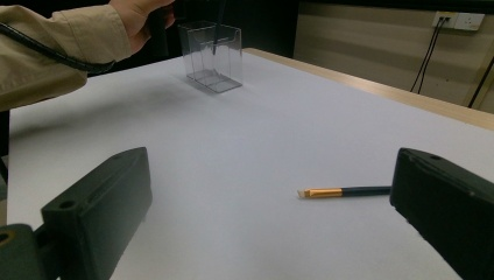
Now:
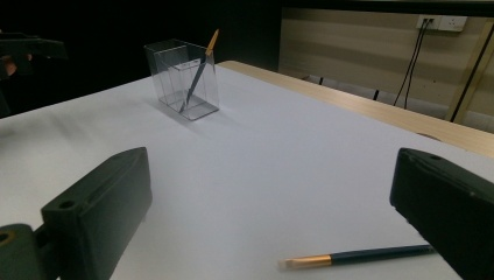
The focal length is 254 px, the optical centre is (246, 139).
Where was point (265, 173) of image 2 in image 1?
[285, 133]
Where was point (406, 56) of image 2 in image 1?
[419, 54]
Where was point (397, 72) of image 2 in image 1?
[410, 70]
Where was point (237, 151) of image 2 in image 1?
[260, 116]
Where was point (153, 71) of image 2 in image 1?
[184, 50]
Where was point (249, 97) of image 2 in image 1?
[270, 76]
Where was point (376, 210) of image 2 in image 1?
[382, 162]
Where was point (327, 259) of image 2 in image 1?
[339, 191]
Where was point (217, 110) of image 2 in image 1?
[240, 85]
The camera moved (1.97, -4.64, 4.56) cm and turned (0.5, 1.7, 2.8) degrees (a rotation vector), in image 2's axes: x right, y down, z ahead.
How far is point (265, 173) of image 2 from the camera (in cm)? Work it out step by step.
In image 1: (285, 133)
Lens distortion: small
Without the rotation = (285, 133) rotated by (-0.5, -1.7, -2.8) degrees = (277, 134)
Disparity in y = 134 − 173 = -39 px
Pixels from centre = 134 − 139 = -5 px
Depth = (focal length × move down − pixels from centre × move ahead) / disparity = (254 × (-4.64) − (-5) × 4.56) / (-39) = (-1178.56 − (-22.8)) / (-39) = -1155.76 / (-39) = 29.6 cm
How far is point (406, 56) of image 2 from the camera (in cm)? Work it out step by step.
In image 1: (419, 54)
Lens distortion: small
Without the rotation = (419, 54) rotated by (-0.5, -1.7, -2.8) degrees = (404, 50)
Disparity in y = 50 − 56 = -6 px, too small to triangulate
Estimated depth ≈ 126.0 cm
